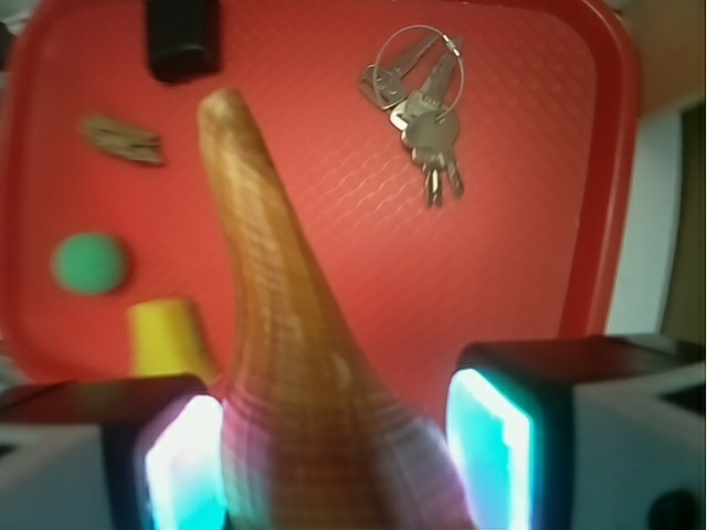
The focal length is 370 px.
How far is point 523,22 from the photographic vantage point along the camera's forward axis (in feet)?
0.644

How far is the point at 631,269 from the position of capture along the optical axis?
0.674ft

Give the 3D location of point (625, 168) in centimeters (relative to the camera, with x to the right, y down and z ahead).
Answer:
(15.8, -5.6, 18.6)

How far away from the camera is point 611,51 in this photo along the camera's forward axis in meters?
0.183

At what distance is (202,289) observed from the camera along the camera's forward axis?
234 mm

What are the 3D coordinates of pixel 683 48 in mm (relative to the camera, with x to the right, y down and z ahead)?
(164, -105, 145)

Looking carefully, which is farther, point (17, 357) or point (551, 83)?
point (17, 357)

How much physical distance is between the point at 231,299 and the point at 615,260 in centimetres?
22.5

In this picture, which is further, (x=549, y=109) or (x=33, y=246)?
(x=33, y=246)

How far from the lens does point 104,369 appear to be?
0.826 feet

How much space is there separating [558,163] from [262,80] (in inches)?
7.09

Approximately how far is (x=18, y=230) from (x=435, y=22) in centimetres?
31.8

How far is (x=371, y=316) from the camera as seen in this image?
21.9 cm

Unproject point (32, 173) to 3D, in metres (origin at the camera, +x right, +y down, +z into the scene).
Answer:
(-0.220, -0.070, 0.247)

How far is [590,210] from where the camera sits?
7.76 inches

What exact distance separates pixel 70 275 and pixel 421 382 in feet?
0.718

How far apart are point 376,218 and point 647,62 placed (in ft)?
0.554

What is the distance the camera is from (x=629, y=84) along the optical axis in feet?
0.592

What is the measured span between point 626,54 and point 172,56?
0.832 feet

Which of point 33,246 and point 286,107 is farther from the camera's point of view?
point 33,246

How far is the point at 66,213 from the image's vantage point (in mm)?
245
